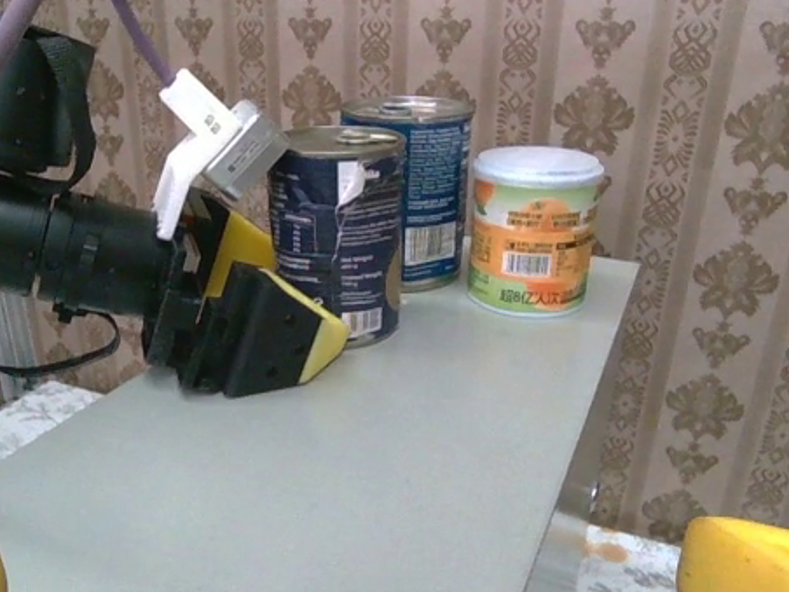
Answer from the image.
What's the along-axis gap between the gripper tips and the orange can near 533,227?
11.7 inches.
How far forward, along the gripper's axis, is the blue-labelled can near 337,236 from the tips of the jaws?
10.4 inches.
Is the orange can near 533,227 left or right of the robot hand?
Right.
